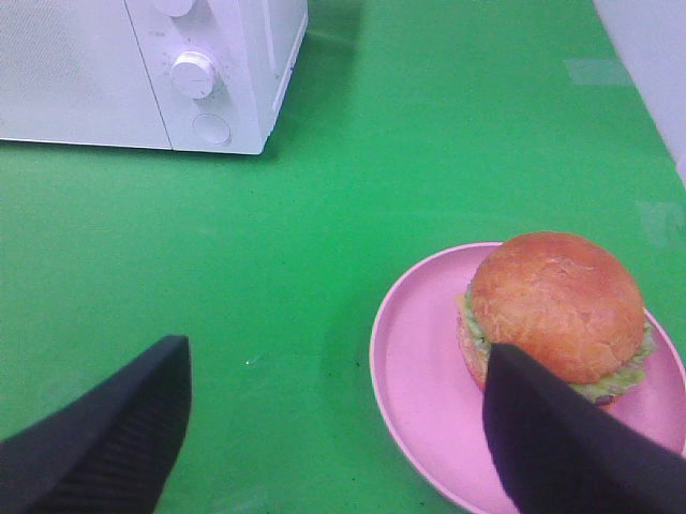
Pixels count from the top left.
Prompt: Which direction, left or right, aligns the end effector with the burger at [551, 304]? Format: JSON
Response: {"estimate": "right"}

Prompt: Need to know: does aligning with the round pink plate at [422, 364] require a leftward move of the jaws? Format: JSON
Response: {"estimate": false}

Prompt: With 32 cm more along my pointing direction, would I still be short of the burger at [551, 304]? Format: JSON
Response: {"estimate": false}

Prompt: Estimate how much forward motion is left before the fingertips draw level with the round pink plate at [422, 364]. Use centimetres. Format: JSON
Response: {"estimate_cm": 21.8}

